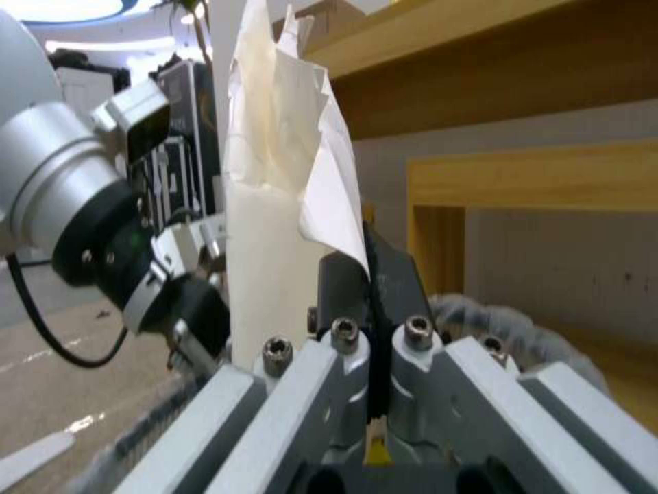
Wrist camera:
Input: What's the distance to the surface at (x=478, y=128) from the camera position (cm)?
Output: Somewhere near 115.8 cm.
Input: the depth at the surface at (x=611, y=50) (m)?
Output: Around 0.741 m.
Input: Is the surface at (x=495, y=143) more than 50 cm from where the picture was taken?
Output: yes
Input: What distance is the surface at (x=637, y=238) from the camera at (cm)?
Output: Its depth is about 90.9 cm.
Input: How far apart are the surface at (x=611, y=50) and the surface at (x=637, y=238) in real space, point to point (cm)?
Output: Estimated: 41.3 cm.
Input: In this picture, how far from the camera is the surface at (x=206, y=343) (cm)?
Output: About 23.4 cm from the camera.
